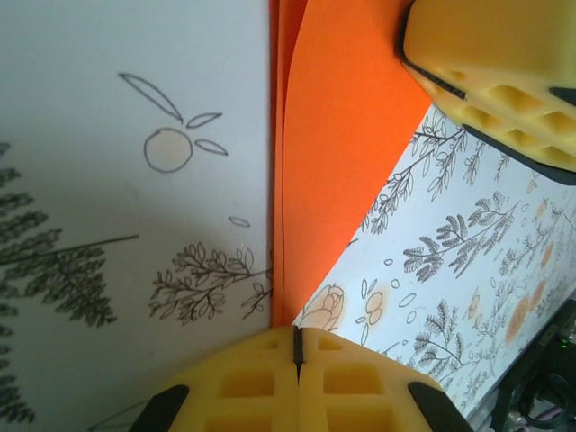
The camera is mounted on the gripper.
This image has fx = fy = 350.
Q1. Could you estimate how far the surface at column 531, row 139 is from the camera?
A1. 96 millimeters

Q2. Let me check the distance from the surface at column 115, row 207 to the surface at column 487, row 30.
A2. 82 millimeters

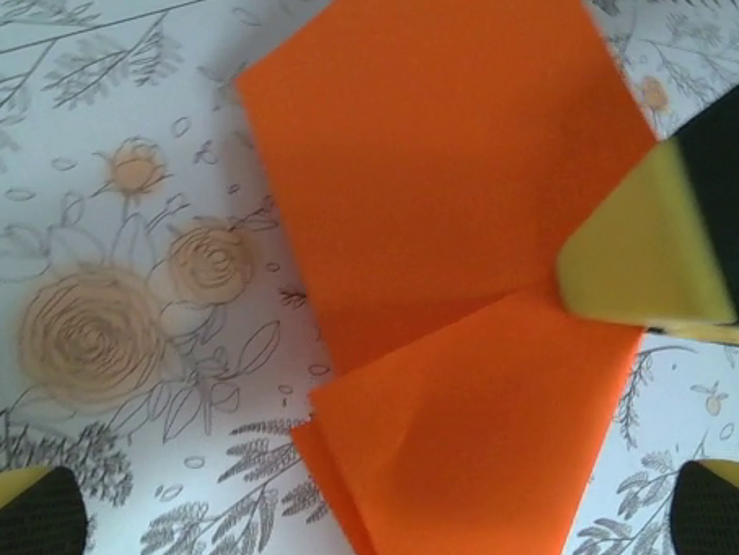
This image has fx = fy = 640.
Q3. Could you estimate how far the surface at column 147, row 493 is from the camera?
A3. 177 millimeters

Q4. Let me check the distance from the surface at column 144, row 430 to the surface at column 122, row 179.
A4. 78 millimeters

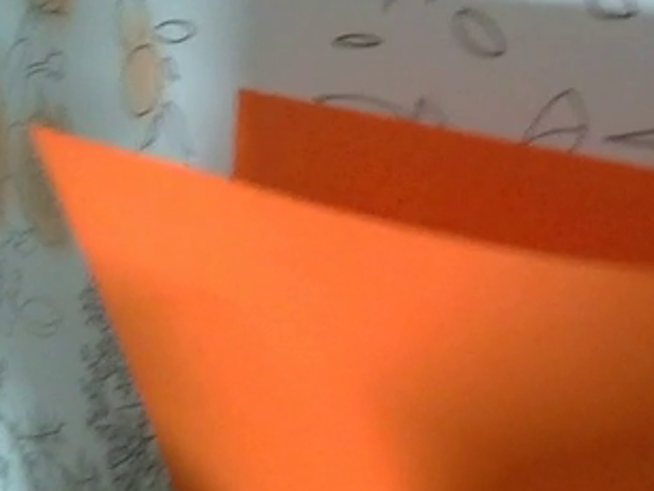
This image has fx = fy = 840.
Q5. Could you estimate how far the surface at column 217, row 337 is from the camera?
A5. 112 millimeters

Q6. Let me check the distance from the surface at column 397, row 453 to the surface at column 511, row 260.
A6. 28 millimeters

